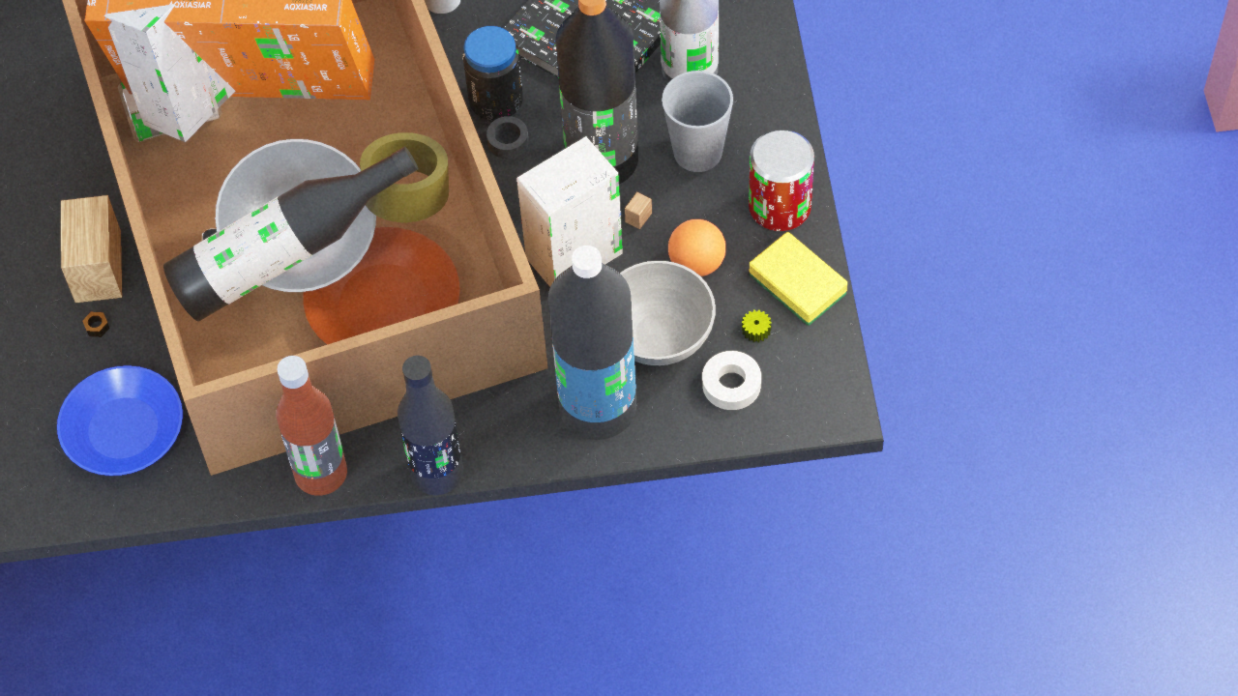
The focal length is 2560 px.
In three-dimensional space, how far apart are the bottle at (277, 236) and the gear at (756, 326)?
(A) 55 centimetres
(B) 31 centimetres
A
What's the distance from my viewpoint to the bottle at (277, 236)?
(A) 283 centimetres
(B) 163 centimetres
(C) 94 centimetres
A
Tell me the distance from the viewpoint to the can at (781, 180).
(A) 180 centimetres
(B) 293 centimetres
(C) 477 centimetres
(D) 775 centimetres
B
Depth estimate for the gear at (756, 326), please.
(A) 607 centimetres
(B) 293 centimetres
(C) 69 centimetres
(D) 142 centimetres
B
